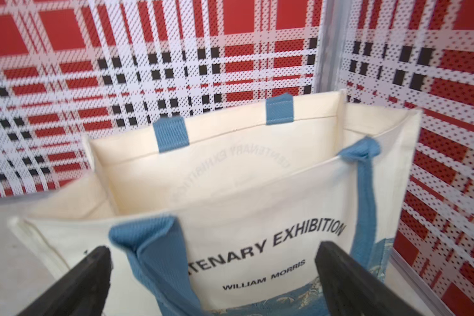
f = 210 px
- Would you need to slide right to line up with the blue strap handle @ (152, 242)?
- no
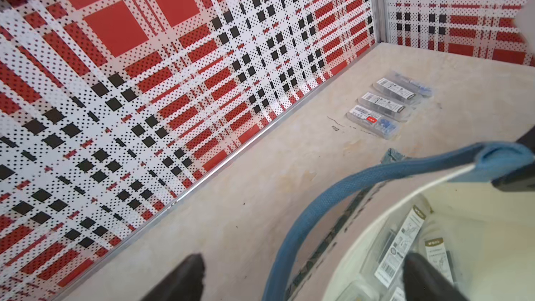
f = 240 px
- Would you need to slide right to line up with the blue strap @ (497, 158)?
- yes
